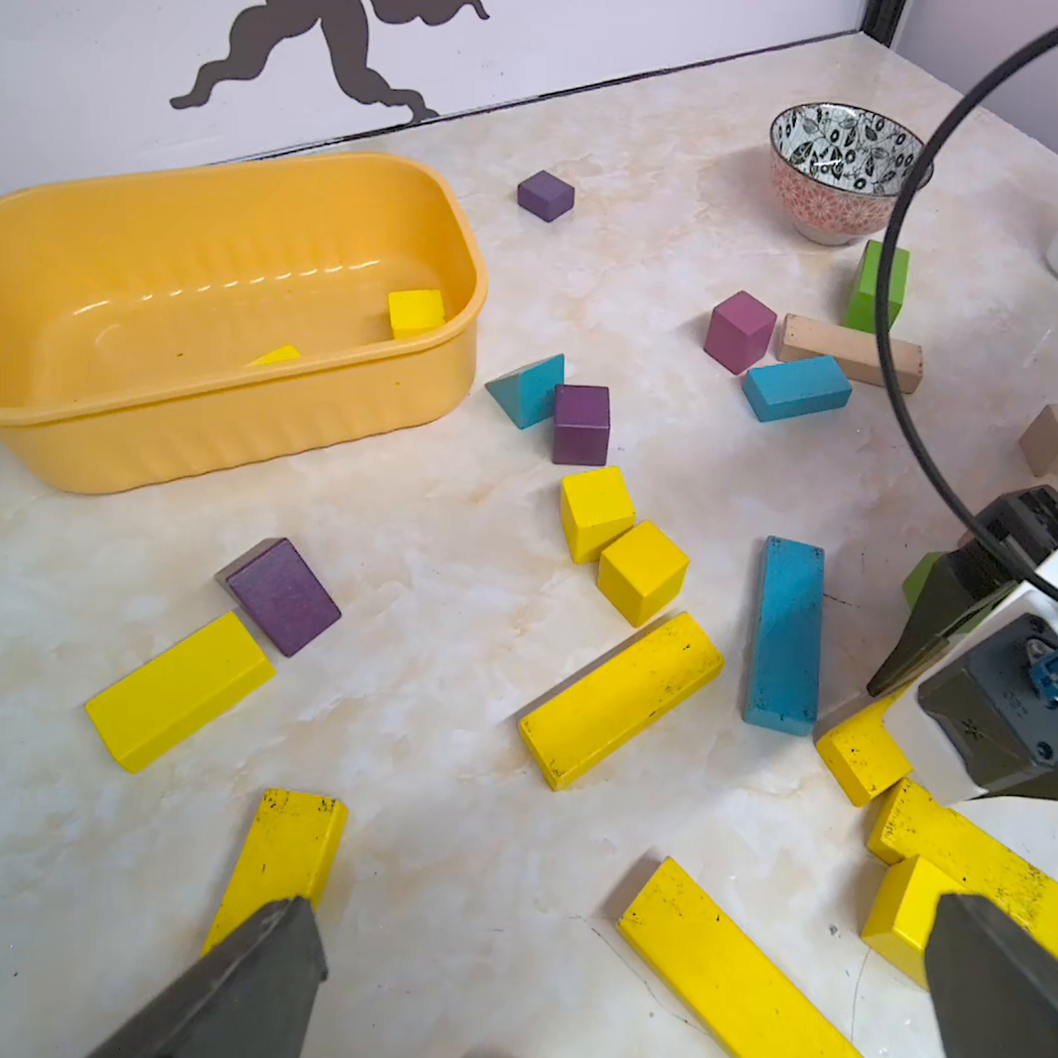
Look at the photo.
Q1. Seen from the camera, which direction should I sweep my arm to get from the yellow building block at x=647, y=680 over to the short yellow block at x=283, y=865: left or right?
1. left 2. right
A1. 1

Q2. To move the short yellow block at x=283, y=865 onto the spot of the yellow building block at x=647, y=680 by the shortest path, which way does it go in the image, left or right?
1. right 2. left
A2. 1

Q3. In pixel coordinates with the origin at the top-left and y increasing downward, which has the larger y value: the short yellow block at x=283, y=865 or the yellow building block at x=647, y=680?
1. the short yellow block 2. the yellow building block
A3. 1

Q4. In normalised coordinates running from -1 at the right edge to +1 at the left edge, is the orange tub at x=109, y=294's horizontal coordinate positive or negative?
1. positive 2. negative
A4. 1

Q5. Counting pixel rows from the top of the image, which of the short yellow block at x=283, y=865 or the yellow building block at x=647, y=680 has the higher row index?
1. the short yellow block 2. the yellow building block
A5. 1

